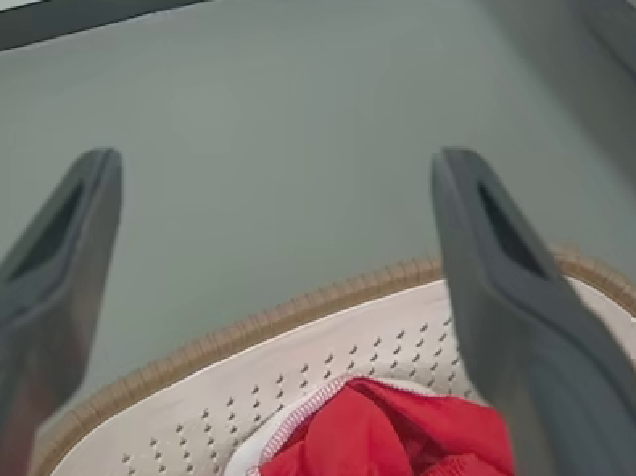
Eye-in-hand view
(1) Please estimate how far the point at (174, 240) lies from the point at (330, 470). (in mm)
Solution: 203 millimeters
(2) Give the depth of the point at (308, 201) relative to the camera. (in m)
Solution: 0.531 meters
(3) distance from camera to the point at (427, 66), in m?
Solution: 0.600 meters
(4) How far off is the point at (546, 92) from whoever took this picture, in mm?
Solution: 596 millimeters
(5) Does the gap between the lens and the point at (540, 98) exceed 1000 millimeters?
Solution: nope
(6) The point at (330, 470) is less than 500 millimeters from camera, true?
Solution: yep
